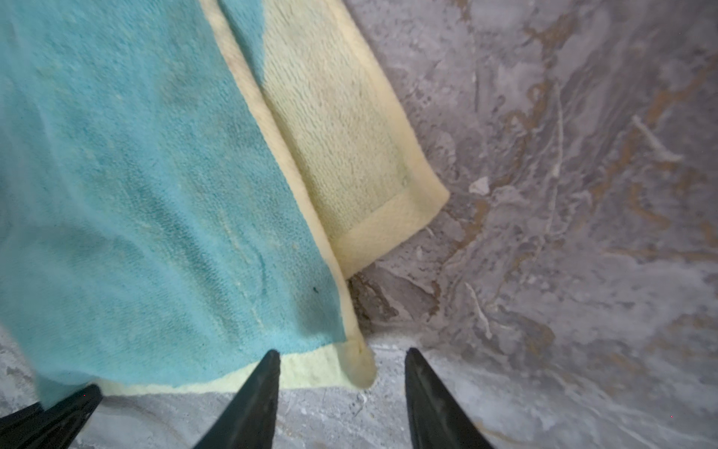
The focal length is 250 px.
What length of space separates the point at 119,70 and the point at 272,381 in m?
0.118

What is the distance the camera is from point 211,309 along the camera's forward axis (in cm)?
11.1

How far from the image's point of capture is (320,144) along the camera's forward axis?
0.091 meters

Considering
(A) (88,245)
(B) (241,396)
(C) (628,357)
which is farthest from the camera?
(A) (88,245)

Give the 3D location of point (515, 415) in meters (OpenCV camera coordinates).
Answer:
(0.069, 0.073, 0.100)

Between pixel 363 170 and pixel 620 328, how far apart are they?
0.099 meters

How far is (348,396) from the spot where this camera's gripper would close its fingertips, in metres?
0.039

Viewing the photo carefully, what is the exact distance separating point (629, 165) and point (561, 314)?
4.8 cm

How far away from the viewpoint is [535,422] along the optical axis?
0.098 metres

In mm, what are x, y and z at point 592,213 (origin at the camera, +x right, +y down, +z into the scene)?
(78, -2, 78)

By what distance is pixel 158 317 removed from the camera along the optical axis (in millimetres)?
119

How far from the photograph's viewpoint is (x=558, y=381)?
92 mm

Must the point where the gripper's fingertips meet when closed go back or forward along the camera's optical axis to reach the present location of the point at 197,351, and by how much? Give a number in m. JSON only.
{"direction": "forward", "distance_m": 0.026}

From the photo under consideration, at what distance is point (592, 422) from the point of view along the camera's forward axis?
0.093 m

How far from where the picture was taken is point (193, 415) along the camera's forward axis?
156 mm

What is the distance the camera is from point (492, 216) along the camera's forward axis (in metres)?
0.086

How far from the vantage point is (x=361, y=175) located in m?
0.091

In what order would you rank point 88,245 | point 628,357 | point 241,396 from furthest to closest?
point 88,245 > point 628,357 > point 241,396

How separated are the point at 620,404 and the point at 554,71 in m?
0.109

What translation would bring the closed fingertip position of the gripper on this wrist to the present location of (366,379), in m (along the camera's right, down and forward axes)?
(0.011, 0.014, 0.014)

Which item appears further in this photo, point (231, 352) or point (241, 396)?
point (231, 352)

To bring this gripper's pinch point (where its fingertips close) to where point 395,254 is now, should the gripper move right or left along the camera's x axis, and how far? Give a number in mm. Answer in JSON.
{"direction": "right", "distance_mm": 22}

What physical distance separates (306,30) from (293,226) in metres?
0.064

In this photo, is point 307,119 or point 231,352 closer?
point 307,119

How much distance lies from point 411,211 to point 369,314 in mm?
46

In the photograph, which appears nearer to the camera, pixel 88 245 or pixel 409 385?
pixel 409 385

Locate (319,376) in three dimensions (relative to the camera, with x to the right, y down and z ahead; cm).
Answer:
(-1.1, 6.8, 11.6)
